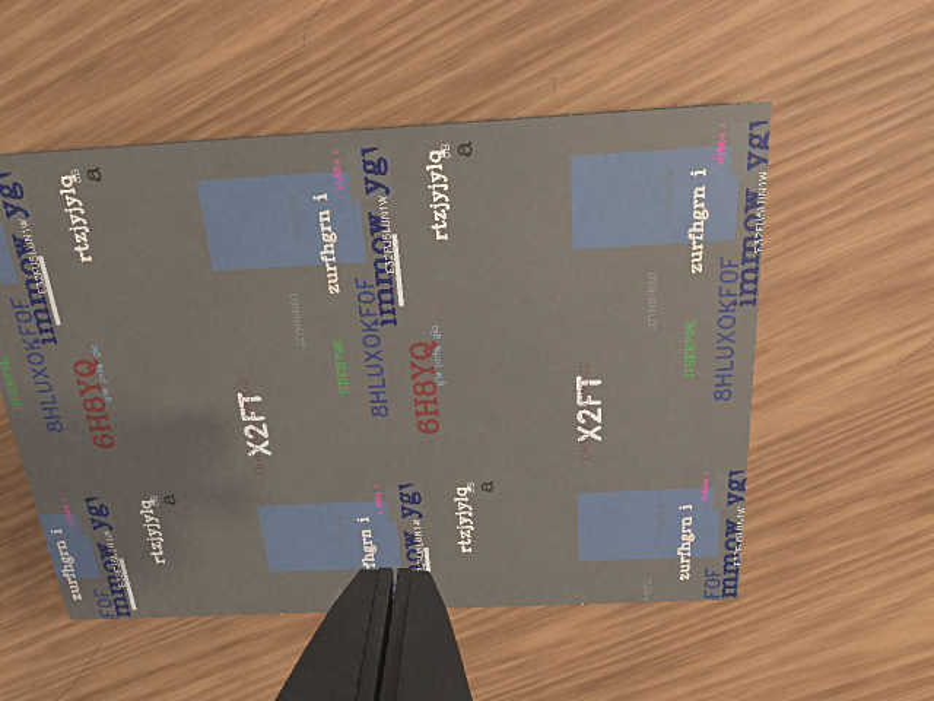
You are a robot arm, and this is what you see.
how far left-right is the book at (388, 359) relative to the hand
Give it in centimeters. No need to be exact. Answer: Estimate: 1 centimeter to the left.
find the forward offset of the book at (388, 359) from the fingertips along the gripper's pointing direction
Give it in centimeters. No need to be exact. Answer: 10 centimeters from the fingertips.
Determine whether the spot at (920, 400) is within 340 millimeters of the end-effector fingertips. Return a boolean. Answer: true
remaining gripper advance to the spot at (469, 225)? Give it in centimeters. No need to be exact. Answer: About 10 centimeters, forward only.
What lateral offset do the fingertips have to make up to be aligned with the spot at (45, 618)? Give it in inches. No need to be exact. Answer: From here, 6 inches to the left.
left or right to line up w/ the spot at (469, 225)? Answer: Hmm, right.
